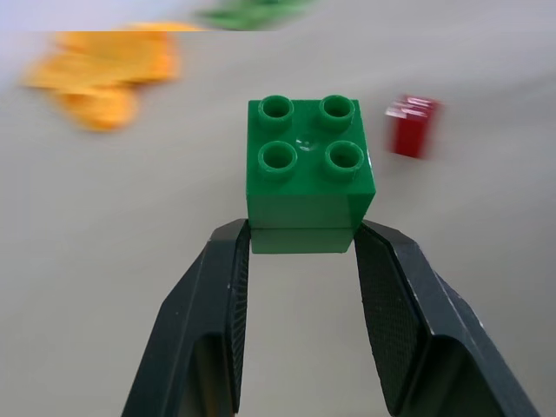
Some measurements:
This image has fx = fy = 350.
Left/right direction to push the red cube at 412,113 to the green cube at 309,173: left.
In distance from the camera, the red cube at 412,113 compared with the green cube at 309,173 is farther.
